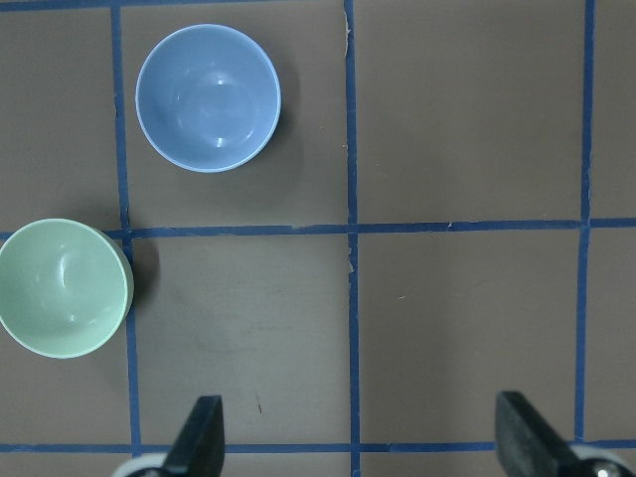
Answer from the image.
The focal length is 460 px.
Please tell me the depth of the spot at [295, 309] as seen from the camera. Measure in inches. It's roughly 19.3 inches from the lens.
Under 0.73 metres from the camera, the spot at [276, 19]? Yep.
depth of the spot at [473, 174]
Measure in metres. 0.475 metres.
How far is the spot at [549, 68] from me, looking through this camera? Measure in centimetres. 46.6 centimetres, roughly.
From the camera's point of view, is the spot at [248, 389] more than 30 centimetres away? Yep.
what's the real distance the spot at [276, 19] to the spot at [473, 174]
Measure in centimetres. ~25.6 centimetres
